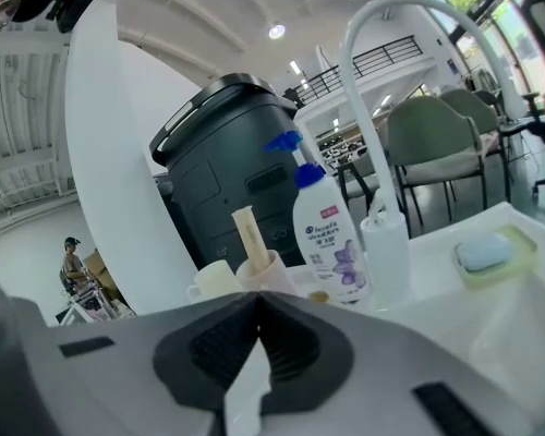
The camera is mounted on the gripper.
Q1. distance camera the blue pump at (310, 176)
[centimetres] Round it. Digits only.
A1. 19

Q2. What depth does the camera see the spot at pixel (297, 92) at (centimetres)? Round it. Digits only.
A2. 456

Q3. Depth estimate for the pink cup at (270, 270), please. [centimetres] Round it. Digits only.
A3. 25

